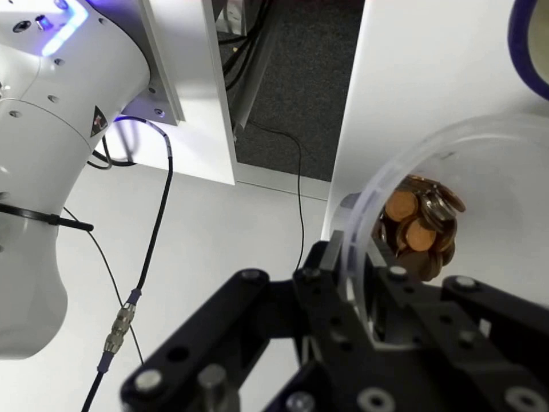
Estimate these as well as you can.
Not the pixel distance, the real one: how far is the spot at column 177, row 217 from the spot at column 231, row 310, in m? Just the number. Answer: 1.99
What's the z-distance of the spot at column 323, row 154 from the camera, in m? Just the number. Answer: 1.95
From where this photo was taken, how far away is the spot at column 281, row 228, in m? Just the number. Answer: 2.06
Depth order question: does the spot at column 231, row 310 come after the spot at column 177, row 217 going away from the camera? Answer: nope
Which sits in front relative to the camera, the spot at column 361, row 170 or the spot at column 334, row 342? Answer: spot at column 334, row 342
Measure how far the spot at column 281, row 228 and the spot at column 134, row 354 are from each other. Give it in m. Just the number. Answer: 0.91
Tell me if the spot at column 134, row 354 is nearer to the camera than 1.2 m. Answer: nope
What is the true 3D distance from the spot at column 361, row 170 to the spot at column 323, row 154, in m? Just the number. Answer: 1.60
